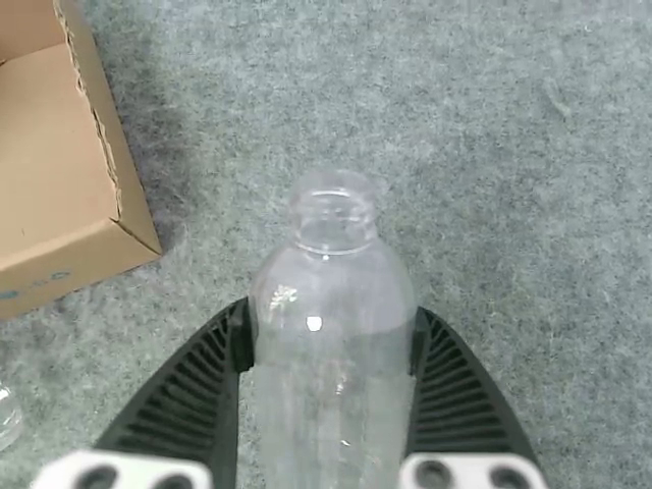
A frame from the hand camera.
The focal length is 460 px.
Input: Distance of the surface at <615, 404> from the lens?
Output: 216 millimetres
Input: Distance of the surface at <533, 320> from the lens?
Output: 228 millimetres
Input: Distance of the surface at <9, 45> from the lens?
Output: 259 millimetres
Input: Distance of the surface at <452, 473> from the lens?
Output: 75 millimetres
